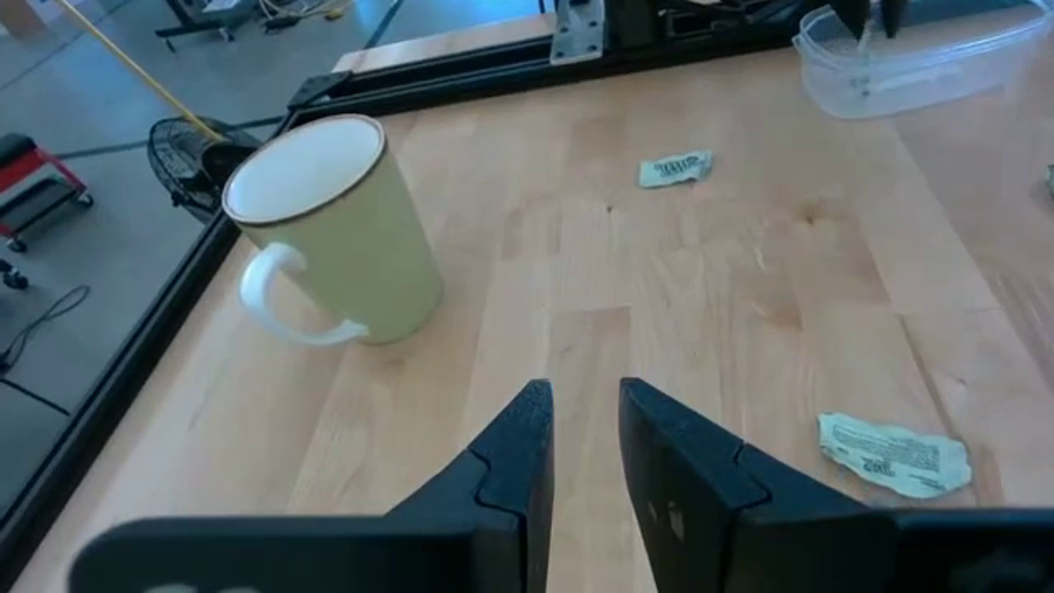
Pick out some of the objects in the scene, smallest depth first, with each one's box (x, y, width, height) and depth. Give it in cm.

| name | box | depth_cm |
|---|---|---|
| white candy wrapper | [818, 413, 154, 86] | 22.9 |
| green mug | [222, 115, 221, 231] | 26.2 |
| clear plastic container | [794, 0, 260, 119] | 34.0 |
| white candy wrapper | [639, 152, 74, 36] | 39.1 |
| black fan | [147, 117, 113, 105] | 148.8 |

